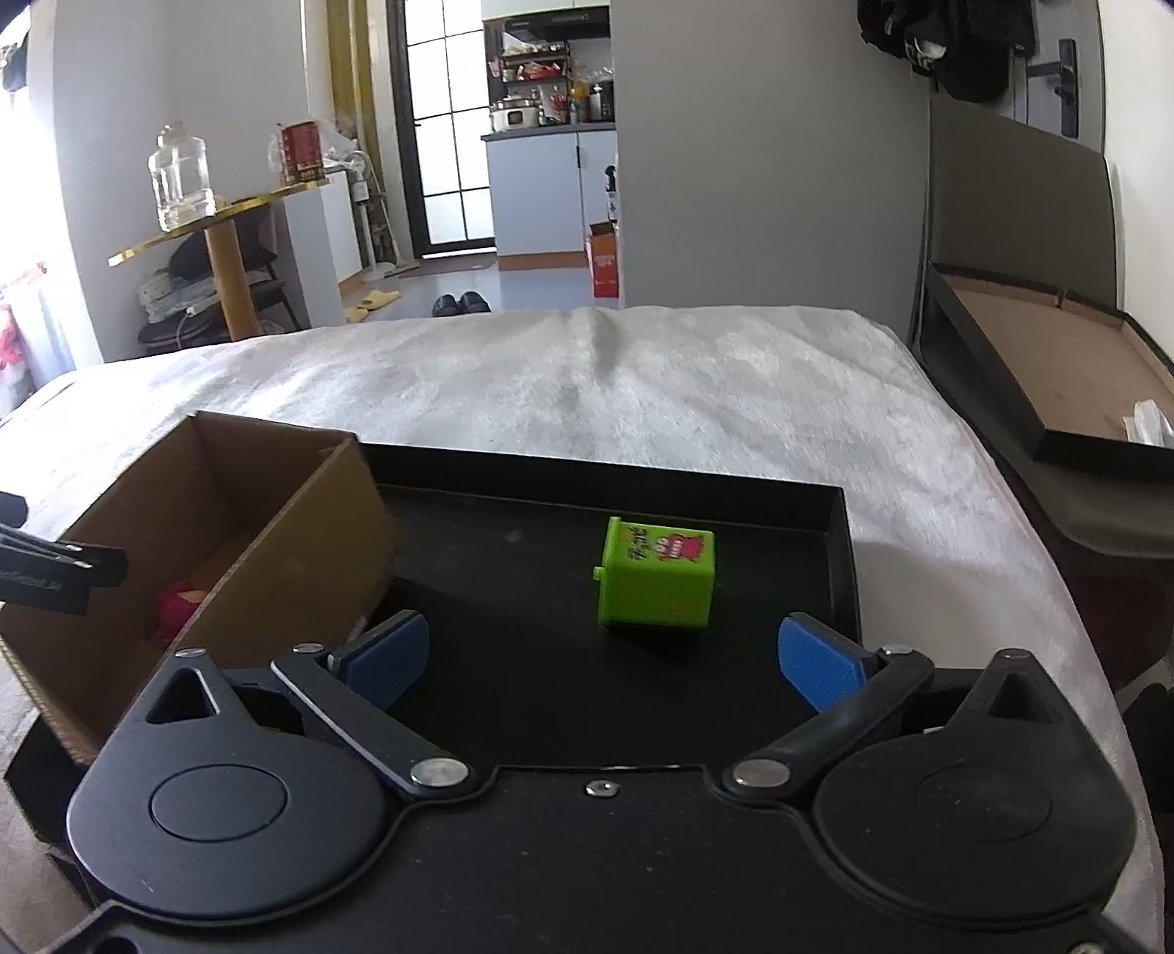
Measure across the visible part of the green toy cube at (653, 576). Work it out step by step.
True size ~ 4.4 cm
Endpoints: (646, 628), (661, 525)
Apparent size = sqrt((661 - 646)**2 + (628 - 525)**2) = 104 px
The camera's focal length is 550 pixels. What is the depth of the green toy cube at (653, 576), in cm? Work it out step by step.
Distance = focal length * true size / apparent size = 550 * 4.4 / 104 = 23.3 cm
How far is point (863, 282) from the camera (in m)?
1.34
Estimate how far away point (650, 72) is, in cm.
110.0
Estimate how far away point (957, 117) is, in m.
0.48
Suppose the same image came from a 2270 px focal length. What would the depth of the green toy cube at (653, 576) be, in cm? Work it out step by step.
Distance = focal length * true size / apparent size = 2270 * 4.4 / 104 = 96.0 cm
